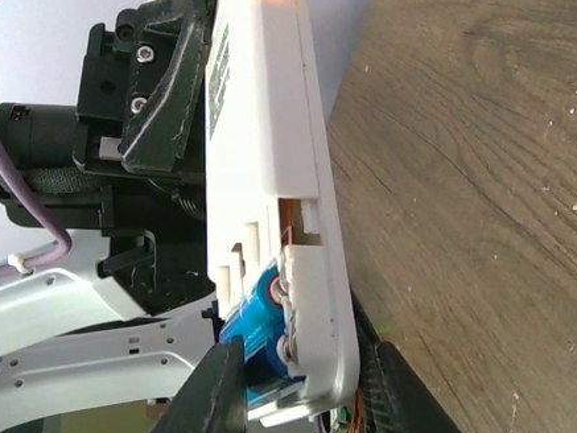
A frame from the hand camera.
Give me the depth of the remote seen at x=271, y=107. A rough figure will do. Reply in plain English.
It's 105 millimeters away.

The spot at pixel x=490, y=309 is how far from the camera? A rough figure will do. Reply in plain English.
About 363 millimeters.

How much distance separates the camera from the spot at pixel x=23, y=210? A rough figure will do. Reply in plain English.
I'd say 290 millimeters.

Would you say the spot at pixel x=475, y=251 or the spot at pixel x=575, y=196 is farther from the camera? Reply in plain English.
The spot at pixel x=475, y=251, it's more distant.

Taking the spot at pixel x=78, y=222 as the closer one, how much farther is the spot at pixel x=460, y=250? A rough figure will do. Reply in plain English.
89 millimeters, approximately.

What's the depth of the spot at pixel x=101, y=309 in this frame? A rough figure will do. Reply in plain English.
351 millimeters.

